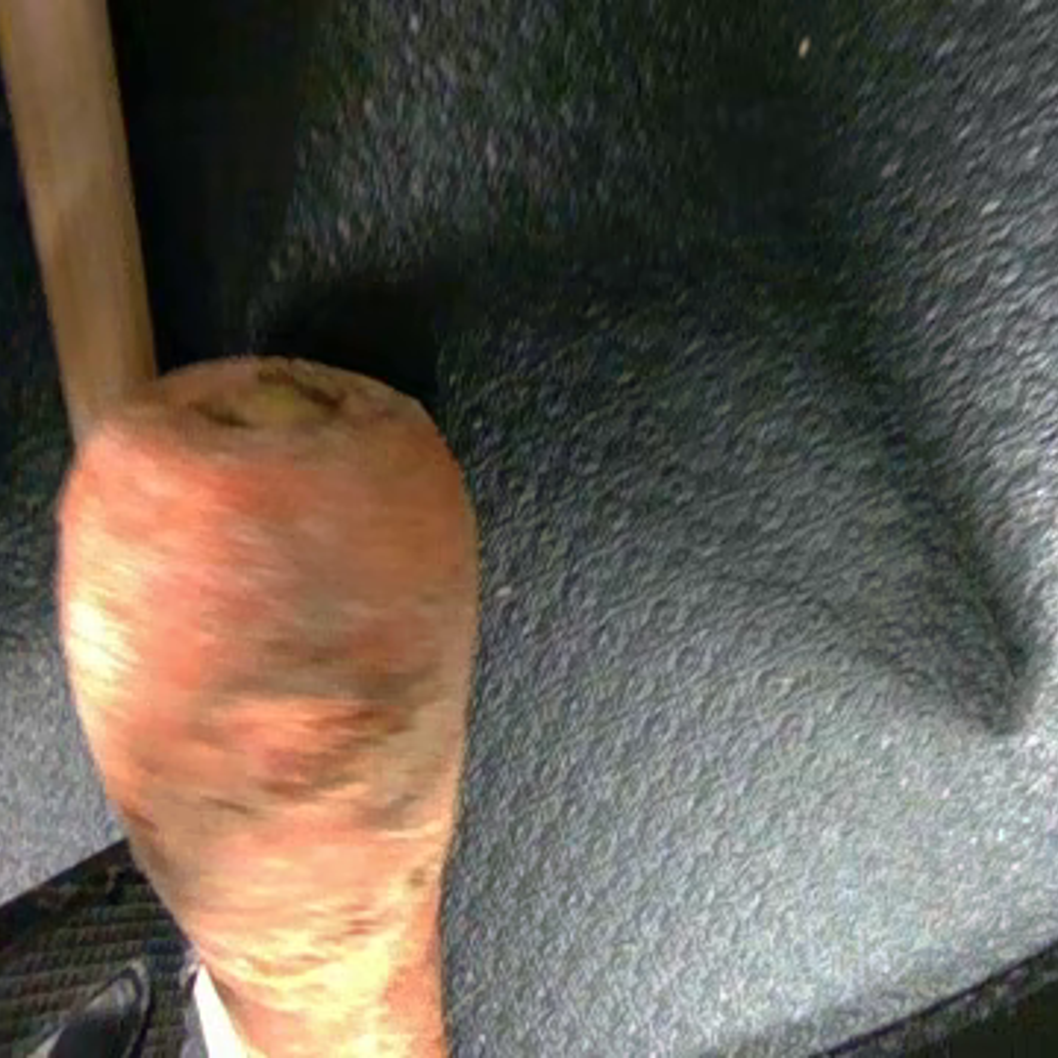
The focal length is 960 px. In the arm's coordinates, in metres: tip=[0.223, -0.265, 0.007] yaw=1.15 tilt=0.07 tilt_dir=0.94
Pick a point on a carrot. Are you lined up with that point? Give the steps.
Carrot: pixel (268, 592)
Spot straight below the gripper: (656, 763)
Error right in the image ≈ -0.028 m
Error up in the image ≈ 0.039 m
Image right, in the arm's axes = (cos(yaw), sin(yaw)) = (cos(1.15), sin(1.15)) = (0.408, 0.913)
Image up, in the arm's axes = (-sin(yaw), cos(yaw)) = (-0.913, 0.408)
Move = error right * image right + error up * image up = -0.028 * (0.408, 0.913) + 0.039 * (-0.913, 0.408) = (-0.047, -0.010) m
Goal = tip + move = (0.223, -0.265) + (-0.047, -0.010) = (0.176, -0.275) m
Length of the move = sqrt((-0.047)^2 + (-0.010)^2) = 0.048 m
Lined up (within 0.02 m)? 0.048 >= 0.02, so no
